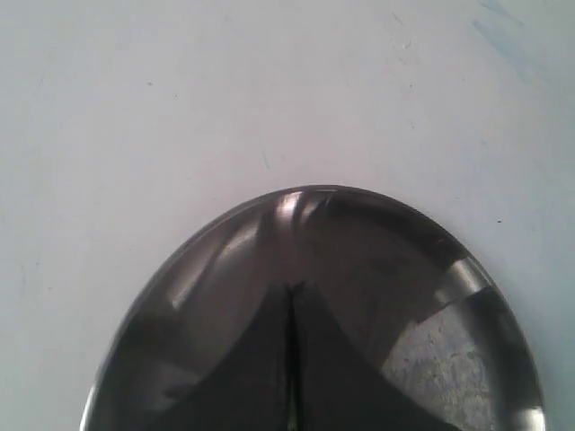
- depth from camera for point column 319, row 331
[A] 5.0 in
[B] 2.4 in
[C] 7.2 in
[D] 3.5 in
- D
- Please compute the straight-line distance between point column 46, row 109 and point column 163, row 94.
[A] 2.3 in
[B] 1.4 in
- A
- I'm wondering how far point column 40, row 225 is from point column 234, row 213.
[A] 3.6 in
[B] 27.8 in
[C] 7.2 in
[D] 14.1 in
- A
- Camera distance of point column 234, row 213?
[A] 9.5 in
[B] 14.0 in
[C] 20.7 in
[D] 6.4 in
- A
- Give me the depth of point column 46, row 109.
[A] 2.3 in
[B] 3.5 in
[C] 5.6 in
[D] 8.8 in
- D
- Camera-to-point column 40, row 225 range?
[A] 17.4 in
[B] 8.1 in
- B
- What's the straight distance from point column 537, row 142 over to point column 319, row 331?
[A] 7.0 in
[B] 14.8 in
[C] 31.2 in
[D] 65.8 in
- B
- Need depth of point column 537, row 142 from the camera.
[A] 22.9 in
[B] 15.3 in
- B
